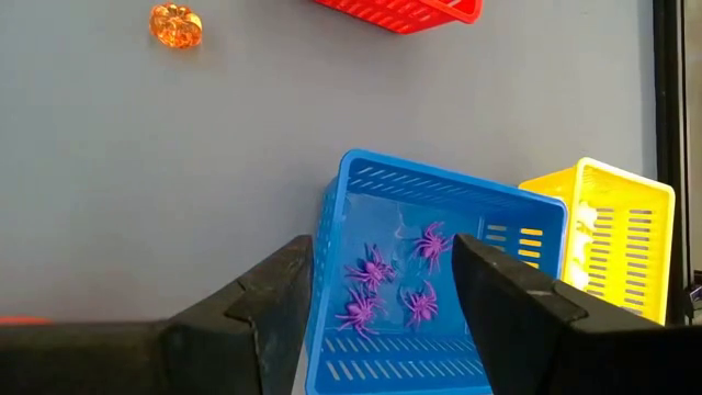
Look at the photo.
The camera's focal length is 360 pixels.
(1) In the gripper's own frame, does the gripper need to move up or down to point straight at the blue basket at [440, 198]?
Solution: down
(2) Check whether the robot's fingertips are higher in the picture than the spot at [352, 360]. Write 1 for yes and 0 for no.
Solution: 1
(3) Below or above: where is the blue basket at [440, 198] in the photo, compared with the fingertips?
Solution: above
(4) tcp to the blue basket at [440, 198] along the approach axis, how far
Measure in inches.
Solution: 4.3 in
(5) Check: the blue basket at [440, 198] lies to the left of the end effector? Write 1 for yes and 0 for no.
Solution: 0
